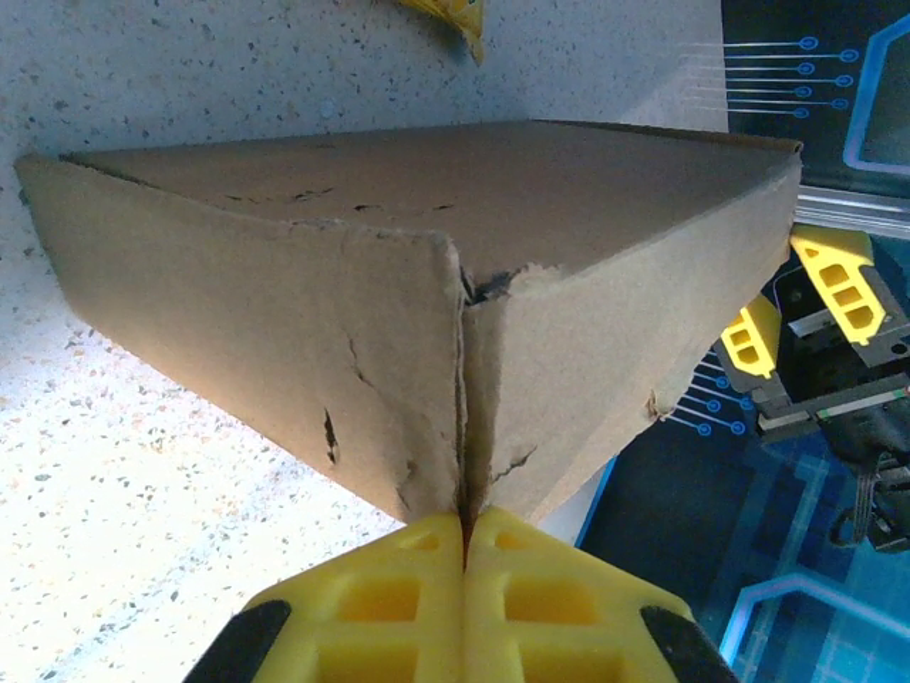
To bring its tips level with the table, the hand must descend 15.8cm.
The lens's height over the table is 19.8cm.
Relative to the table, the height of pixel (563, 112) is 0.0cm.
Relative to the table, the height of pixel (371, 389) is 13.7cm.
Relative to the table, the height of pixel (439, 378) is 15.2cm.
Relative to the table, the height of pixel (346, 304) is 13.3cm.
